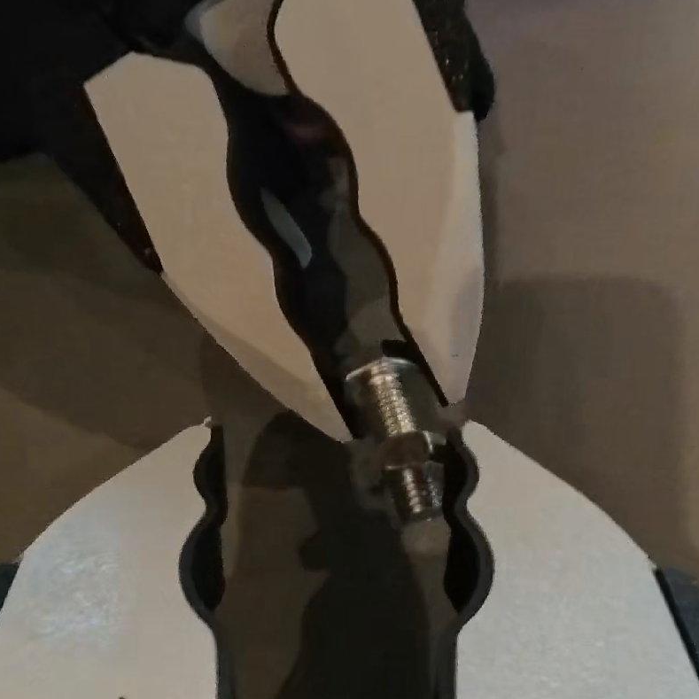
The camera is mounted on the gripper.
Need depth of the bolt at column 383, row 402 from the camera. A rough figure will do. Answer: Around 14 cm
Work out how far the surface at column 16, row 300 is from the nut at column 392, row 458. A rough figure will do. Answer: Around 15 cm
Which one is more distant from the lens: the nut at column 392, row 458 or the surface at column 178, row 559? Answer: The nut at column 392, row 458
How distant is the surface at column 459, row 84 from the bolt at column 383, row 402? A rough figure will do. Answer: Around 6 cm
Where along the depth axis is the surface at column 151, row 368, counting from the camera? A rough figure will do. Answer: Around 21 cm
